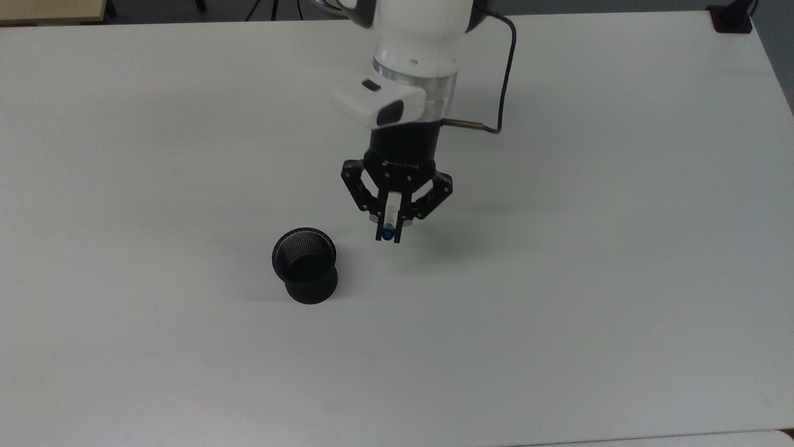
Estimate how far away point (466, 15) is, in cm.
51.5
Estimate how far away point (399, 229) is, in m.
0.680
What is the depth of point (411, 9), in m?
0.497
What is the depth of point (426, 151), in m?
0.596
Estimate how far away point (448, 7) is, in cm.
49.6
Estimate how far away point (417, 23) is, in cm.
50.2
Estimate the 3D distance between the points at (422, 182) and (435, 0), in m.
0.212
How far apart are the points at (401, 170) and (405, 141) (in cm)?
5.6
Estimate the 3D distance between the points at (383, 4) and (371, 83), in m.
0.073
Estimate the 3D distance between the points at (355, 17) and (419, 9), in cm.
10.6
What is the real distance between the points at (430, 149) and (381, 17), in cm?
14.5
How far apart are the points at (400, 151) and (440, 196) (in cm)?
8.9
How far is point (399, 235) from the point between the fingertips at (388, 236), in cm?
1.8
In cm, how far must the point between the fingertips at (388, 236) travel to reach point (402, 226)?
2.9
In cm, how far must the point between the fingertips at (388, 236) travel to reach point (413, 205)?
5.8
